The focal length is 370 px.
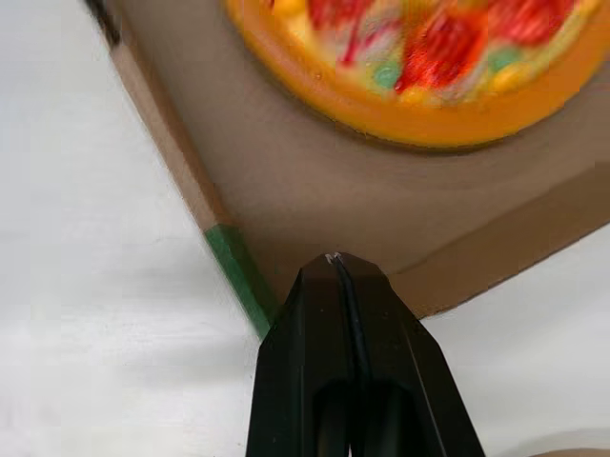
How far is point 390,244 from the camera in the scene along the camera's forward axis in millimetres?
138

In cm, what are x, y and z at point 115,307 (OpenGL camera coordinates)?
(-6.9, -2.8, -13.4)

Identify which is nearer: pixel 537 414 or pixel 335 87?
pixel 335 87

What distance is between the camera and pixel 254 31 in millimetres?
118

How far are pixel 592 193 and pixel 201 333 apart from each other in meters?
0.160

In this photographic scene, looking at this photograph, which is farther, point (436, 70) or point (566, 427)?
point (566, 427)

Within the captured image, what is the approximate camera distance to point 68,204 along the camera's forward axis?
0.131 meters

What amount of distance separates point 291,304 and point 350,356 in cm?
1.8

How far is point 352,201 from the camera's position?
135 mm

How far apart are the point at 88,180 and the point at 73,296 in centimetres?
4.2

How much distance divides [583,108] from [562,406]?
0.121m

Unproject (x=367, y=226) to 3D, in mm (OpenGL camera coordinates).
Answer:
(22, 1, -137)

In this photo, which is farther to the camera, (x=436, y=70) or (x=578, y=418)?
(x=578, y=418)

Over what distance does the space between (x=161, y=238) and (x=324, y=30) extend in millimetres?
90

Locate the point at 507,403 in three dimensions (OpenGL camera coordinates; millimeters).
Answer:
(81, -71, -150)

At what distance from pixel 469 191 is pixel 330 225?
0.055 meters

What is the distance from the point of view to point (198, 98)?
12.7cm

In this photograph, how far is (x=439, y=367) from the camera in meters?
0.064

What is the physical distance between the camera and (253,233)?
13.0 centimetres

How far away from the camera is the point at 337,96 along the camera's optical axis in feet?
0.399

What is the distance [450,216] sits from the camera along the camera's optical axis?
0.141 meters
